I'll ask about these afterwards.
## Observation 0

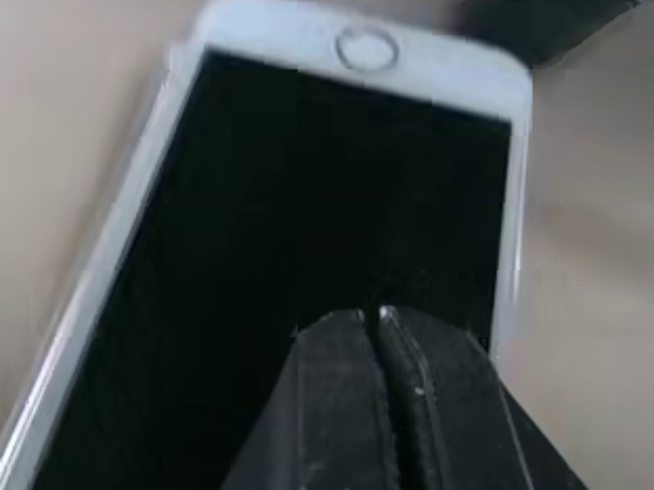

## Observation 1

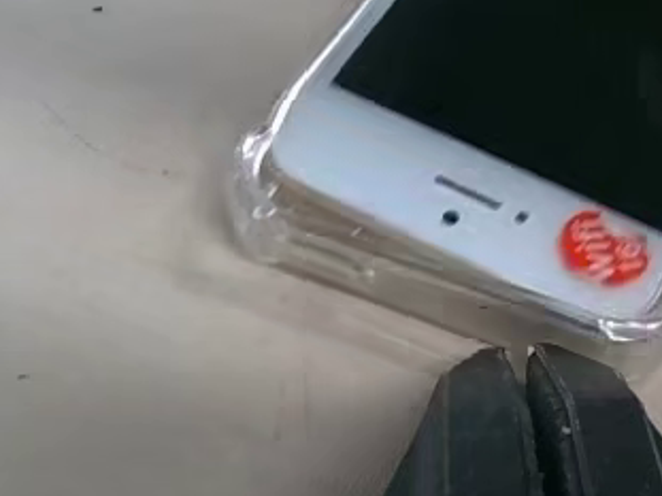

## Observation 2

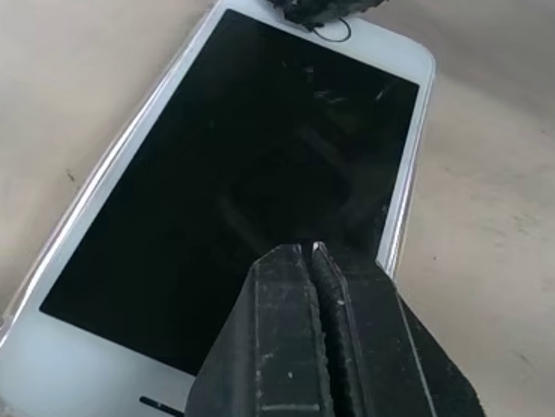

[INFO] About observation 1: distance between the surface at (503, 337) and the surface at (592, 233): 1.7 centimeters
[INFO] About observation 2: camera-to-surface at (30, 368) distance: 8.3 centimeters
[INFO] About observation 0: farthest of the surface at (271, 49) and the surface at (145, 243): The surface at (271, 49)
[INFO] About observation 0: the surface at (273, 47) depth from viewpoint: 14.4 centimeters
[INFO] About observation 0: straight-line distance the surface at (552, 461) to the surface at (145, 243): 7.2 centimeters
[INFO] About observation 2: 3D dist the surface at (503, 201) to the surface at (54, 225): 10.0 centimeters
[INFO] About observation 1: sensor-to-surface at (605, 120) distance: 11.2 centimeters
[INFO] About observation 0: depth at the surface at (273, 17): 14.8 centimeters
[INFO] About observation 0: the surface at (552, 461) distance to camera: 6.5 centimeters
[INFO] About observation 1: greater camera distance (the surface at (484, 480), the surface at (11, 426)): The surface at (11, 426)
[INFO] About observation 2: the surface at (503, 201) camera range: 14.1 centimeters
